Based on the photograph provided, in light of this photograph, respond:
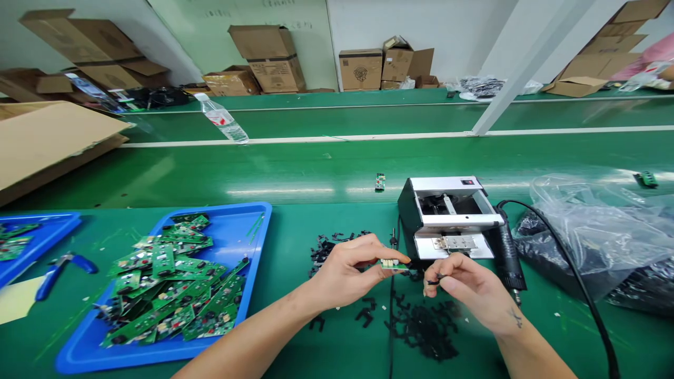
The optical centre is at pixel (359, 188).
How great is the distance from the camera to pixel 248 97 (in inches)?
44.96

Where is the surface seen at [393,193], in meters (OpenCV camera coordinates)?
(0.099, 0.018, 0.486)

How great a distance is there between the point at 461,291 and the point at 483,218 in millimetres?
140

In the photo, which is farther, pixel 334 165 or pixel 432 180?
pixel 334 165

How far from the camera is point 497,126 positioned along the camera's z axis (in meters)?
1.112

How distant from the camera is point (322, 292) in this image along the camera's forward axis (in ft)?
0.637

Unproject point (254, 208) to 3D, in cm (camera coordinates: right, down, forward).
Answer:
(-27.2, 6.8, 42.9)

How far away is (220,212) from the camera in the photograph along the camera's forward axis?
435 millimetres

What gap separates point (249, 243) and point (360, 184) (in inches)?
13.42

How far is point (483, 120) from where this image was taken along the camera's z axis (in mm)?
625

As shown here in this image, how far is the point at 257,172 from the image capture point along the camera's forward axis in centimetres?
58.7

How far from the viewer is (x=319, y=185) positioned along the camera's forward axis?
1.698 ft

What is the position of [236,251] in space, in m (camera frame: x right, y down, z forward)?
(-0.280, 0.187, 0.376)

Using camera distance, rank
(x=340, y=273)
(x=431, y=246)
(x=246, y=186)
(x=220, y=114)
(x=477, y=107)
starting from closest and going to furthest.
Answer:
(x=340, y=273) < (x=431, y=246) < (x=246, y=186) < (x=220, y=114) < (x=477, y=107)

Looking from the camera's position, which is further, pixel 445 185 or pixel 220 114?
pixel 220 114

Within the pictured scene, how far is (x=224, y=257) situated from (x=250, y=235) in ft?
0.246

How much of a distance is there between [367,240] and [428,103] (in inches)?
47.20

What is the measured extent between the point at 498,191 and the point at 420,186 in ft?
1.155

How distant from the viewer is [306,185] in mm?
520

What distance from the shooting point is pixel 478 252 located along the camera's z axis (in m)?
0.284

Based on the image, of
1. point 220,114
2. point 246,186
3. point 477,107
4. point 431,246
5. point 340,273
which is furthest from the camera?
point 477,107

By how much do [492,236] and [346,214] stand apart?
341 mm

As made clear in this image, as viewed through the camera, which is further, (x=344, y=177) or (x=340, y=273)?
(x=344, y=177)
